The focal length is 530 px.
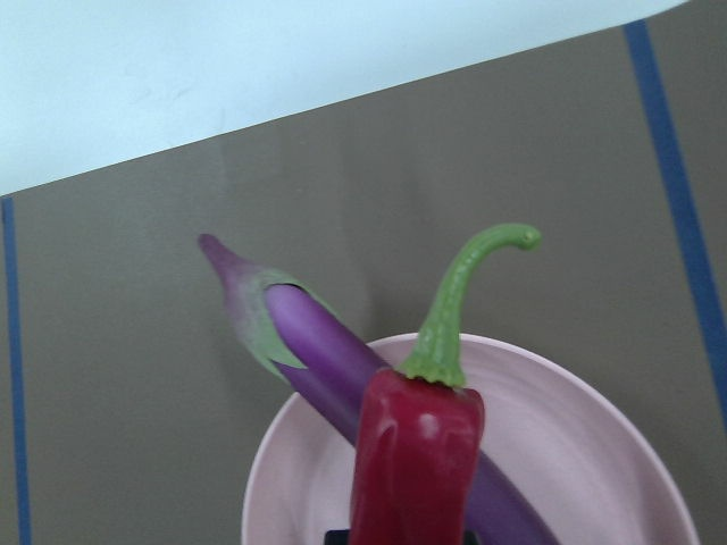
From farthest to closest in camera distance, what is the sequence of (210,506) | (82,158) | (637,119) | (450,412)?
(82,158) → (210,506) → (637,119) → (450,412)

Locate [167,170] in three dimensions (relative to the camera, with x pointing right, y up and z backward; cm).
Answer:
(-12.0, 6.4, -32.3)

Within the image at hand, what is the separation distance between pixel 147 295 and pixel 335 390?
0.544ft

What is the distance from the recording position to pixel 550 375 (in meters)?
0.23

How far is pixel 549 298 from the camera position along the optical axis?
9.93 inches

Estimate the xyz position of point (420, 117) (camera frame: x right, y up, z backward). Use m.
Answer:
(0.030, 0.083, -0.277)

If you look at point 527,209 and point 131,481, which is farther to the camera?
point 131,481

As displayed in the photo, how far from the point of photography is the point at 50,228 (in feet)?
1.14

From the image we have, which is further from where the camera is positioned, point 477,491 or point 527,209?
point 527,209

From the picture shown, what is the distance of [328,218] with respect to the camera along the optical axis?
0.944 feet

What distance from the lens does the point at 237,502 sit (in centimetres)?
29.1

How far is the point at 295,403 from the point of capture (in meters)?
0.26

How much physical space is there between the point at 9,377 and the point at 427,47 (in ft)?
1.11

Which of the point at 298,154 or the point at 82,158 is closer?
the point at 298,154

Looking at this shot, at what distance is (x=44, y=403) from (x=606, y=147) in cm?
36.2

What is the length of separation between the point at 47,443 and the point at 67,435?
0.058 feet

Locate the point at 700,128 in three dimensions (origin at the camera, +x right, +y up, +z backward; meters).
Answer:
(0.154, 0.067, -0.241)

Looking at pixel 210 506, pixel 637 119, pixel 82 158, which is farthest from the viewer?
pixel 82 158

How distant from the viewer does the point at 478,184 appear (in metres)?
0.27

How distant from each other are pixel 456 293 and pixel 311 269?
0.486 feet

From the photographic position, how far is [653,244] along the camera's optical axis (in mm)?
242

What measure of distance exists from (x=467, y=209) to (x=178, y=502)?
23.1cm

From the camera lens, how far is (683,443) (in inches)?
9.11
